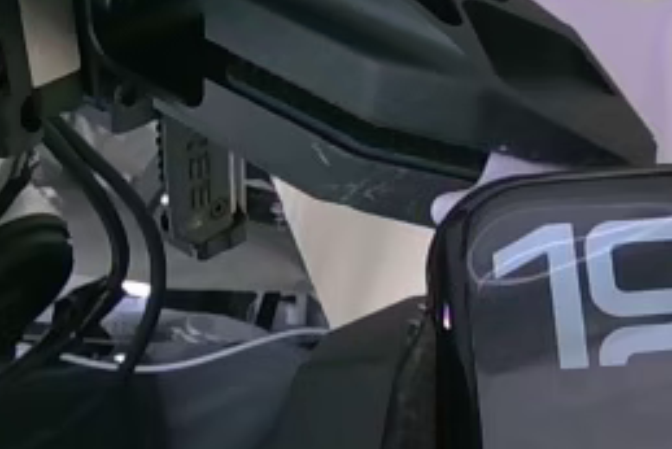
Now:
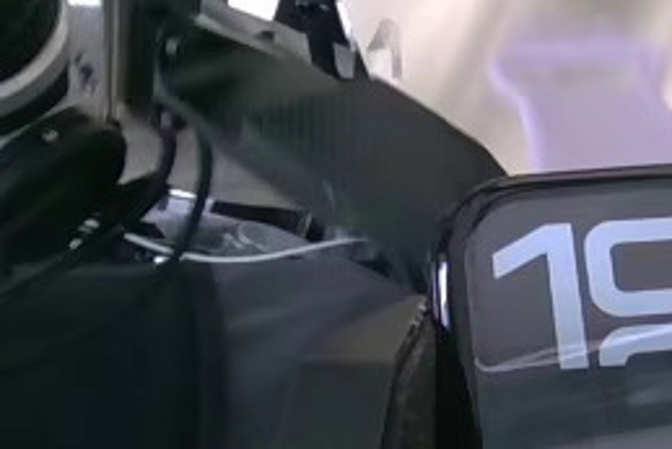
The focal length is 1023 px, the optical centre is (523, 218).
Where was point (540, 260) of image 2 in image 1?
moved
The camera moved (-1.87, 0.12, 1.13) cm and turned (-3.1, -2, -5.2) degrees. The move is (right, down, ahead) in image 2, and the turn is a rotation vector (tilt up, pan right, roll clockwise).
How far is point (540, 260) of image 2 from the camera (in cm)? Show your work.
In image 1: it moved, so can't triangulate
Depth by eye ≈ 9.7 cm
